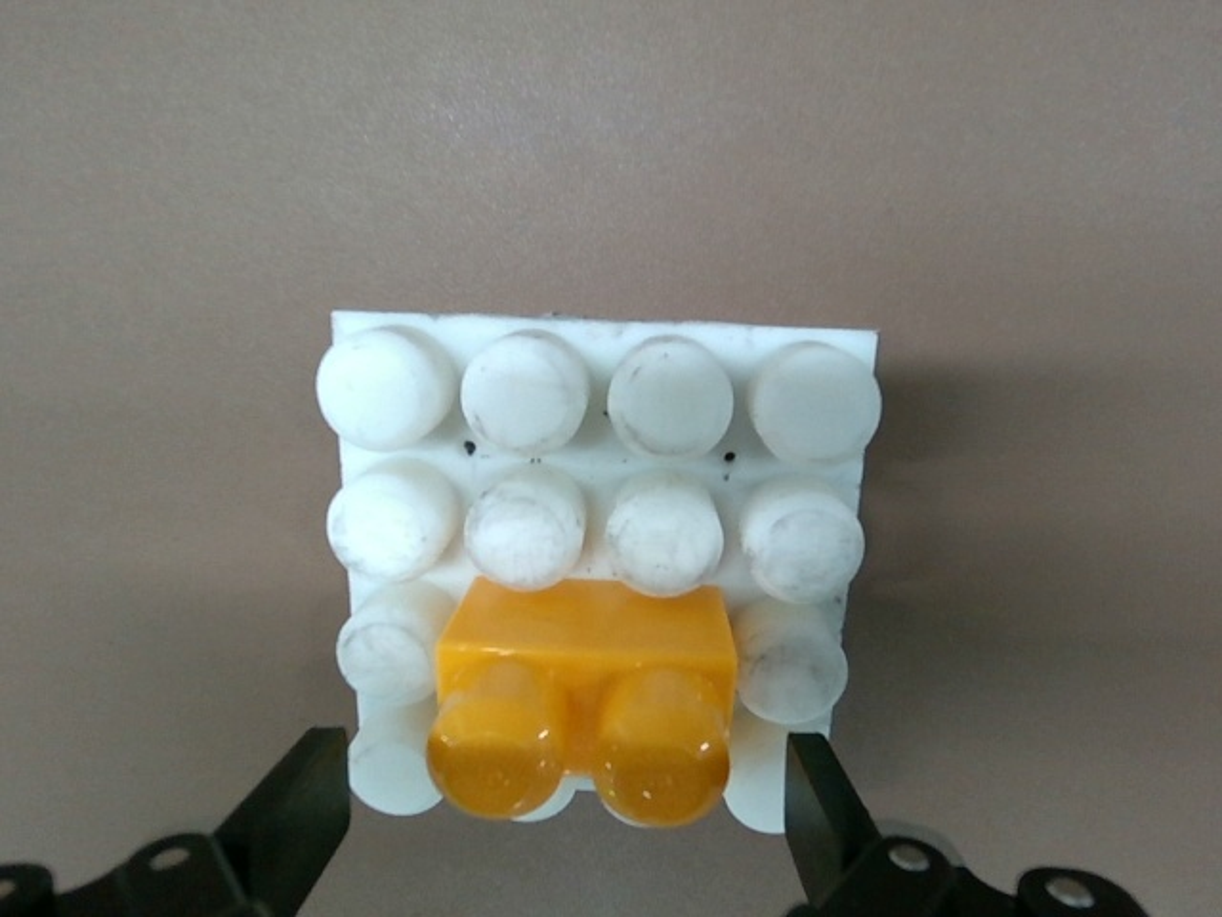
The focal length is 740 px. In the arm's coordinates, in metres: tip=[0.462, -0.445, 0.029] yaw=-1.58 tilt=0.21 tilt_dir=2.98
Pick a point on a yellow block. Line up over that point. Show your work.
Yellow block: pixel (585, 698)
Spot straight below the gripper: (570, 746)
Gap right in the image ≈ 0.004 m
Gap up in the image ≈ 0.016 m
Image right, in the arm's axes = (cos(yaw), sin(yaw)) = (cos(-1.58), sin(-1.58)) = (-0.009, -1.000)
Image up, in the arm's axes = (-sin(yaw), cos(yaw)) = (1.000, -0.009)
Move = gap right · image right + gap up · image up = 0.004 · (-0.009, -1.000) + 0.016 · (1.000, -0.009) = (0.016, -0.004) m
New position = tip + move = (0.462, -0.445) + (0.016, -0.004) = (0.478, -0.449) m
Length of the move = √(0.016² + (-0.004)²) = 0.016 m
Lined up before the move (within 0.02 m)? 0.016 < 0.02, so yes
